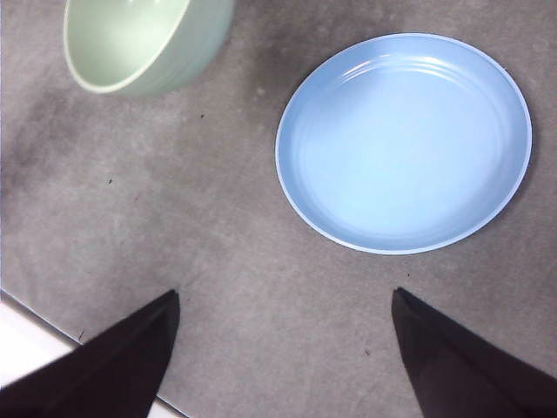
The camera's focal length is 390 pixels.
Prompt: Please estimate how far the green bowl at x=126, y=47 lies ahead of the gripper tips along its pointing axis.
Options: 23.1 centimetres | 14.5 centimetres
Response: 23.1 centimetres

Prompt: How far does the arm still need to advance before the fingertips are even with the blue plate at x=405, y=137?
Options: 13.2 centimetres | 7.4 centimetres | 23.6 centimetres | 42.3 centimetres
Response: 23.6 centimetres

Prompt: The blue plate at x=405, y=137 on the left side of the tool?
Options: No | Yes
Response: No

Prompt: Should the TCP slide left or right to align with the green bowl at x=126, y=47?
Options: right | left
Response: left

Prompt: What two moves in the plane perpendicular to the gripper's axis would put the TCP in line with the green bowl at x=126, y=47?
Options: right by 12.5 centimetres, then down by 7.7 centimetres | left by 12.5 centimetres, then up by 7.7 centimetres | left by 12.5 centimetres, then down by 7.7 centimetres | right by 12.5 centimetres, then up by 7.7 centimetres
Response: left by 12.5 centimetres, then up by 7.7 centimetres

